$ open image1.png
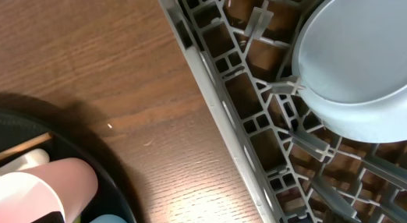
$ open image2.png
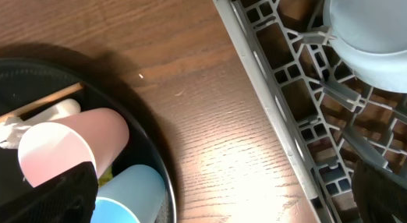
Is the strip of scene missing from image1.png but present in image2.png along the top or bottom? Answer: bottom
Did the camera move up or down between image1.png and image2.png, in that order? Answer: down
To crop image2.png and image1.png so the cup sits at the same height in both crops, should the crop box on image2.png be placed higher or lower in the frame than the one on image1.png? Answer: higher
